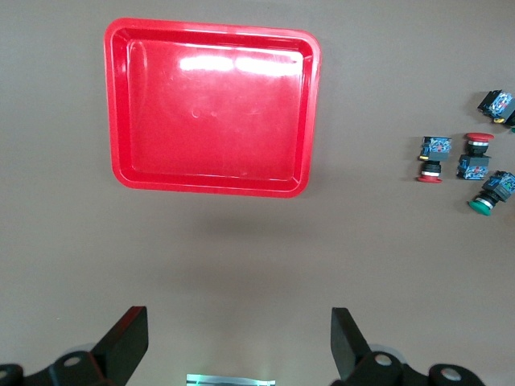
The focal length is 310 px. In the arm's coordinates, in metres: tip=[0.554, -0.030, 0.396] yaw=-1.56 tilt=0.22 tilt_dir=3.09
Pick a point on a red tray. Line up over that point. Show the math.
Red tray: pixel (213, 112)
Going straight down, the gripper lands at: (256, 163)
Gap right in the picture ≈ -0.071 m
Gap up in the picture ≈ 0.089 m
Picture right, in the arm's axes = (cos(yaw), sin(yaw)) = (cos(-1.56), sin(-1.56)) = (0.011, -1.000)
Picture up, in the arm's axes = (-sin(yaw), cos(yaw)) = (1.000, 0.011)
Move = gap right * picture right + gap up * picture up = -0.071 * (0.011, -1.000) + 0.089 * (1.000, 0.011) = (0.088, 0.072) m
New position = tip + move = (0.554, -0.030) + (0.088, 0.072) = (0.642, 0.042) m
Distance to move = sqrt(0.088^2 + 0.072^2) = 0.114 m
Lined up to begin with (within 0.02 m)? 0.114 >= 0.02, so no
